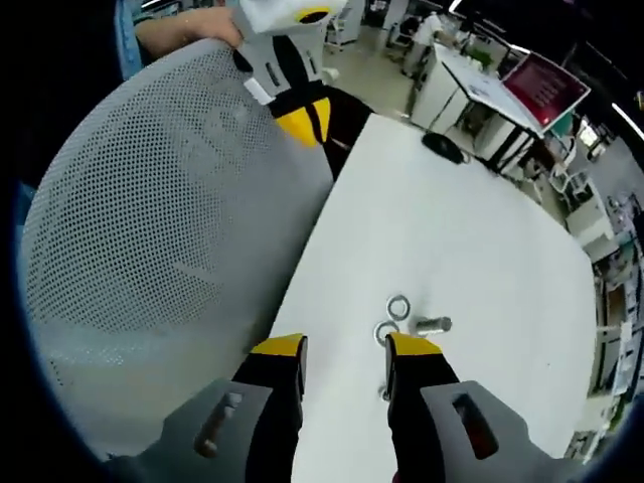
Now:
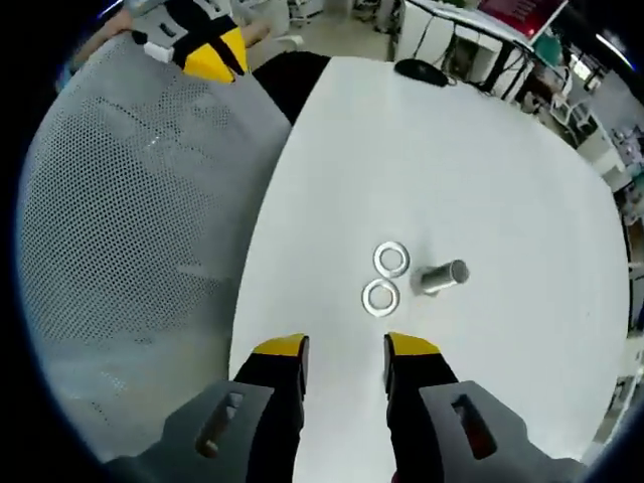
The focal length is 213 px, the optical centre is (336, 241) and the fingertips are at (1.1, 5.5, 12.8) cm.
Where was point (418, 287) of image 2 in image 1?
[413, 330]
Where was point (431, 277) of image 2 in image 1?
[424, 325]
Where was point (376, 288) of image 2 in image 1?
[383, 326]
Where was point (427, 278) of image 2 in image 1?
[421, 325]
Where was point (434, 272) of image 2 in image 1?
[426, 322]
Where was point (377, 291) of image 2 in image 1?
[384, 329]
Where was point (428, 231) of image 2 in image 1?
[425, 291]
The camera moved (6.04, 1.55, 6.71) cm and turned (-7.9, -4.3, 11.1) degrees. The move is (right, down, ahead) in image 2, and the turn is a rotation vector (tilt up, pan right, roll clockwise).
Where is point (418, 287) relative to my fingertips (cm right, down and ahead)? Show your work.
In image 1: (413, 330)
Lens distortion: too large to triangulate
Depth ~ 19.5 cm
Right of the camera ~ 7.9 cm
Down from the camera ~ 4.5 cm
Offset = (right, down, depth) - fingertips = (7.9, 4.5, 19.5) - (1.1, 5.5, 12.8) = (6.8, -1.0, 6.7) cm
Between the fingers? no
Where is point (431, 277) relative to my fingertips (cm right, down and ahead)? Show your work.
In image 1: (424, 325)
Lens distortion: too large to triangulate
Depth ~ 16.1 cm
Right of the camera ~ 7.7 cm
Down from the camera ~ 2.9 cm
Offset = (right, down, depth) - fingertips = (7.7, 2.9, 16.1) - (1.1, 5.5, 12.8) = (6.6, -2.6, 3.3) cm
Between the fingers? no
